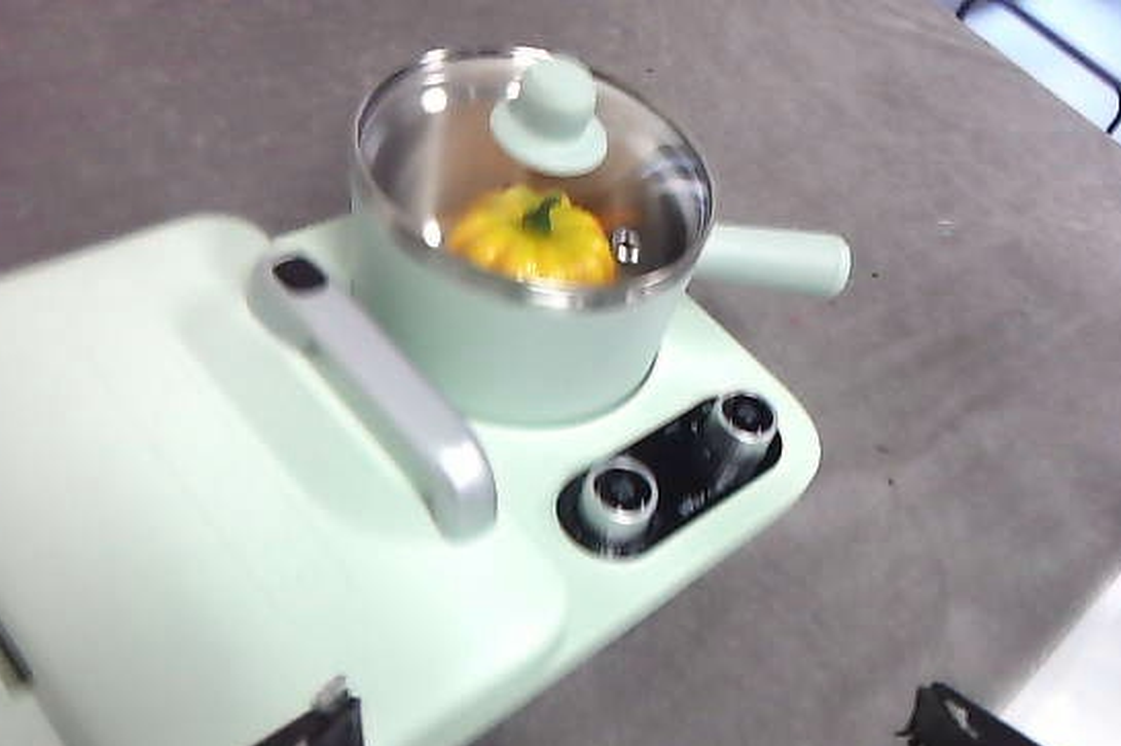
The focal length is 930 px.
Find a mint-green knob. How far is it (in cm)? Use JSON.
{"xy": [550, 128], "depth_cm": 37.4}
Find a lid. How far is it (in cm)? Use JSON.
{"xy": [457, 128], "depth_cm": 40.7}
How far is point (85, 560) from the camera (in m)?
0.316
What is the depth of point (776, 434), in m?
0.472
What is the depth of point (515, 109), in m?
0.380
